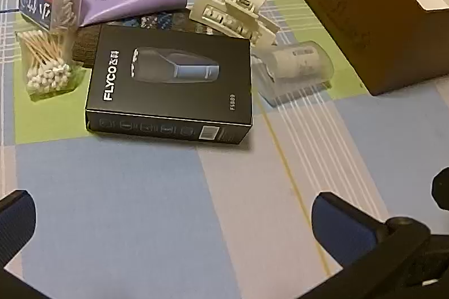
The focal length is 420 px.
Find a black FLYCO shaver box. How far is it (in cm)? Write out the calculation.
Location: (171, 91)
Edge pixels: (91, 77), (251, 91)
Size in the image = sqrt((251 - 91)^2 + (91 - 77)^2) = 161 px
Physical size: about 12.2 cm
Depth = focal length * physical size / size in the image = 420 * 12.2 / 161 = 31.8 cm
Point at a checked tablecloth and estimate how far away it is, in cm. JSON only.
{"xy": [129, 244], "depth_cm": 28.7}
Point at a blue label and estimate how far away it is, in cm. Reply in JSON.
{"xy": [46, 3], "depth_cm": 37.0}
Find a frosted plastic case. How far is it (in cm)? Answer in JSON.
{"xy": [296, 68], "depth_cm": 37.5}
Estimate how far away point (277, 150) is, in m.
0.347
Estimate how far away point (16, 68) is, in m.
0.378
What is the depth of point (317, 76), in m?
0.382
